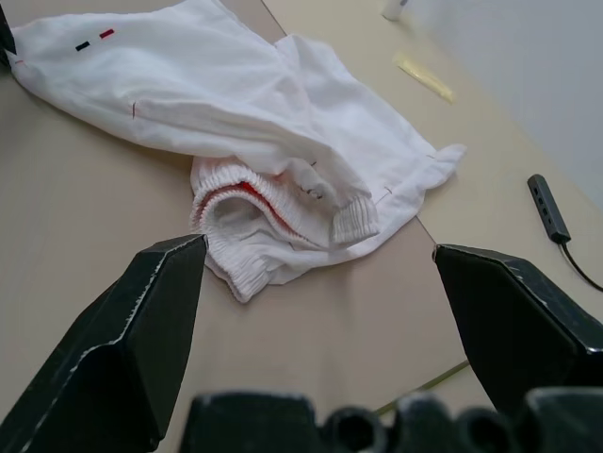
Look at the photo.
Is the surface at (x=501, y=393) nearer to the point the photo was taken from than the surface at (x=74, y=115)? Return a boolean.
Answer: True
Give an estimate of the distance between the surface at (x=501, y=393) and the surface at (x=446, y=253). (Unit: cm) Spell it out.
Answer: Four centimetres
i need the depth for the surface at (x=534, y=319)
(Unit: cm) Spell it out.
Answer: Six centimetres
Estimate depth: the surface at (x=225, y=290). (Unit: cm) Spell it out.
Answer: Twenty-four centimetres
